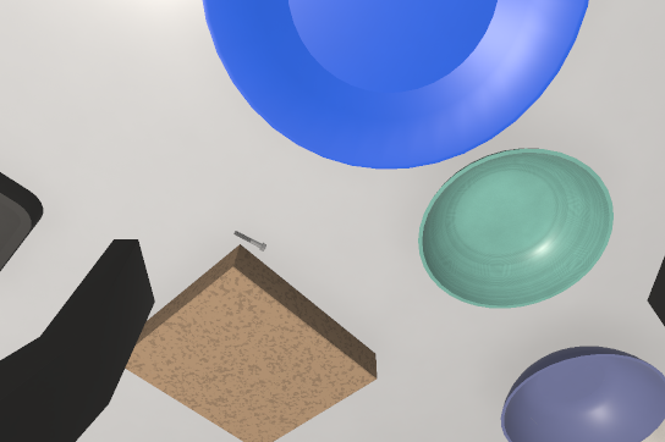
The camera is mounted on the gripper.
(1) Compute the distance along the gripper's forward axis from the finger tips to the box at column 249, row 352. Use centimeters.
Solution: Approx. 24.2 centimeters.
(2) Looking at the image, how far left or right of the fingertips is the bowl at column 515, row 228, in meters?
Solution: 0.121 meters right to line up with the bowl at column 515, row 228.
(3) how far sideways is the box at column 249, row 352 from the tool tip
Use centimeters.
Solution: Approximately 9.8 centimeters left.
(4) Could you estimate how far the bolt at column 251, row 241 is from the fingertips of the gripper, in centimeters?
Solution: 34.2 centimeters from the fingertips.
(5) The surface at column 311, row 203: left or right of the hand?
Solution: I'd say left.
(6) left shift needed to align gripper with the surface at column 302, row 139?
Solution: yes
